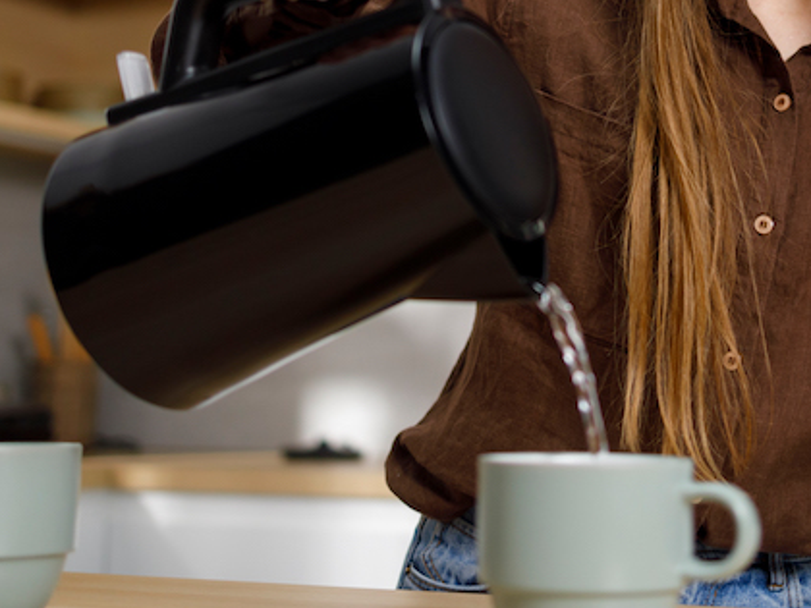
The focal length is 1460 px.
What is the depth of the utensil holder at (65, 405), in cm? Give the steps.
Edges: (65, 358), (65, 441)
Real size ≈ 15.1 cm
Size in pixels = 441 − 358 = 83 px
Distance from the camera = focal length × real size ÷ size in pixels = 1460 × 15.1 ÷ 83 = 265.6 cm
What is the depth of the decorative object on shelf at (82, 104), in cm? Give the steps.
Edges: (33, 92), (122, 100)
Real size ≈ 16.2 cm
Size in pixels = √((122 − 33)² + (100 − 92)²) = 89 px
Distance from the camera = focal length × real size ÷ size in pixels = 1460 × 16.2 ÷ 89 = 265.8 cm
